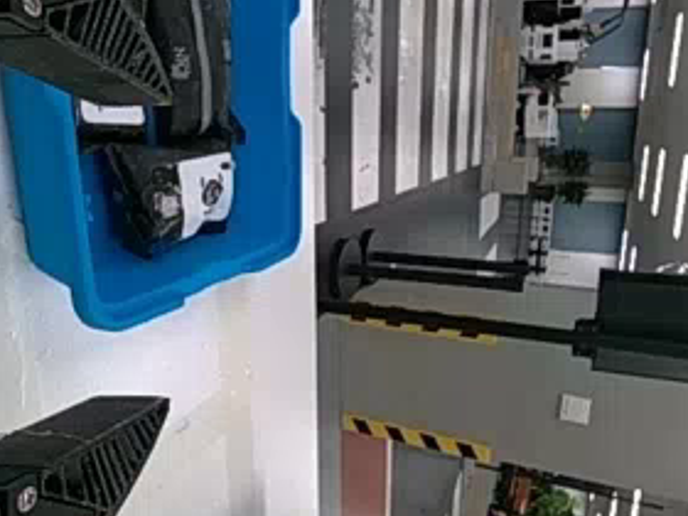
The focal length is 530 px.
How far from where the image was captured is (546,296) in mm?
2791

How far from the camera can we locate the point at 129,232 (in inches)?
14.48

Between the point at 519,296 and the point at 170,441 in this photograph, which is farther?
the point at 519,296

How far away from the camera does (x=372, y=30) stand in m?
2.788

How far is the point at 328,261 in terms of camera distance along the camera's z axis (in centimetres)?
257.9

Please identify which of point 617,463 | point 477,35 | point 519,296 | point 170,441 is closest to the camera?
point 170,441

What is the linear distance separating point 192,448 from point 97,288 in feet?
0.784

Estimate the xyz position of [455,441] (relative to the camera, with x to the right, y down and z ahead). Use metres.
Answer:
(0.561, 0.918, 2.654)

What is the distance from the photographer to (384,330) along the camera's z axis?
8.871 ft

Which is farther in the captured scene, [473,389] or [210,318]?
[473,389]

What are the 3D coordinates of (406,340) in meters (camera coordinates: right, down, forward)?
(0.315, 0.412, 2.663)

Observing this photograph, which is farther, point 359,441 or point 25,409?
point 359,441

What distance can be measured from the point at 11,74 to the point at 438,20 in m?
4.196

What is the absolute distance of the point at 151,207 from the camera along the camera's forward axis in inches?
13.66

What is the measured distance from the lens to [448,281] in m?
2.492

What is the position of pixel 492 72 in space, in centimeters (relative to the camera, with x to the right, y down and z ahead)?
(188.9, -236.0, 664.9)

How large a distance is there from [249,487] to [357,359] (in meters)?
2.238

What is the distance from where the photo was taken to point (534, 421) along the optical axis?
8.119 ft

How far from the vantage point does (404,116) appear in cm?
344.5

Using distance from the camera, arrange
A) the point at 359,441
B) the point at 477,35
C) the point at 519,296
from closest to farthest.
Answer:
1. the point at 519,296
2. the point at 359,441
3. the point at 477,35

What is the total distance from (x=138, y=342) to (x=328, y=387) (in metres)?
2.371

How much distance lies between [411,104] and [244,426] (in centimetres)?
328.6

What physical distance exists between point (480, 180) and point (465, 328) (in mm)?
5095
